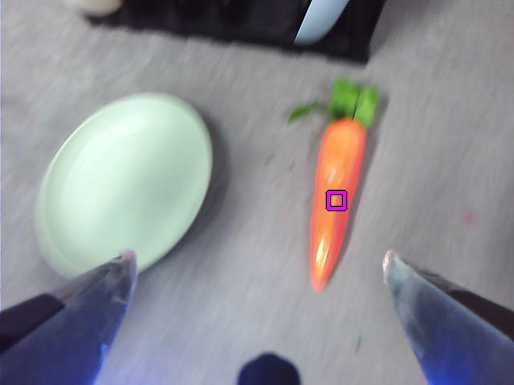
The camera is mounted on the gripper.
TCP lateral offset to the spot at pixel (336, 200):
6.1 centimeters to the right
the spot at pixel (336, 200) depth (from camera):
30.2 centimeters
